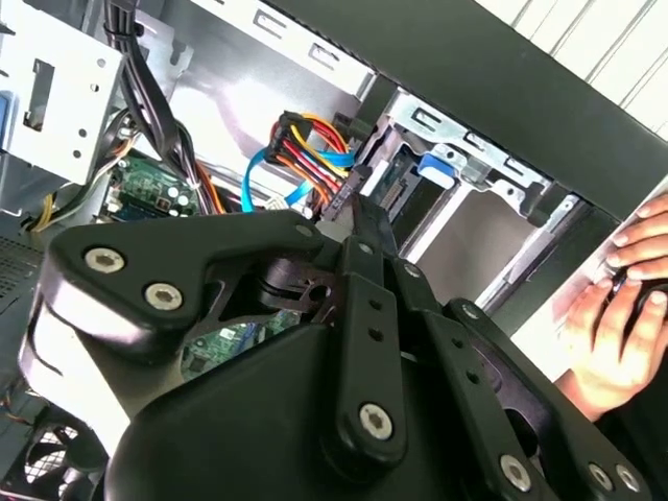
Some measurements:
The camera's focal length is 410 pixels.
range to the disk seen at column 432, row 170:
183 millimeters
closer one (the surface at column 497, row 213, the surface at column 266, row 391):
The surface at column 266, row 391
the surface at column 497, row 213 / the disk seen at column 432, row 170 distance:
103 millimeters
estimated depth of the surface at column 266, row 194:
353 millimeters
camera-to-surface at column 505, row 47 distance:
150 millimeters
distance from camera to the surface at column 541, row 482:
68 millimeters
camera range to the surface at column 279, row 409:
67 millimeters
